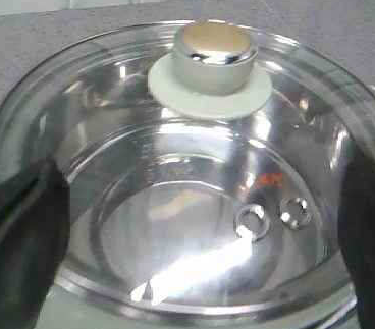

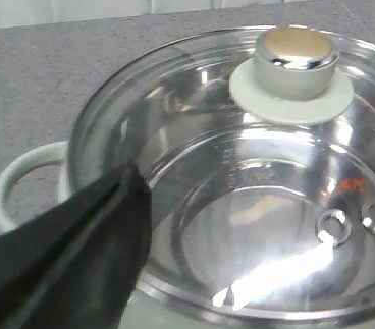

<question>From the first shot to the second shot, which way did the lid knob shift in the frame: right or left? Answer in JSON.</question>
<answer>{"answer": "right"}</answer>
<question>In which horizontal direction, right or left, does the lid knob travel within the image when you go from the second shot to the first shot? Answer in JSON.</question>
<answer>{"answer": "left"}</answer>
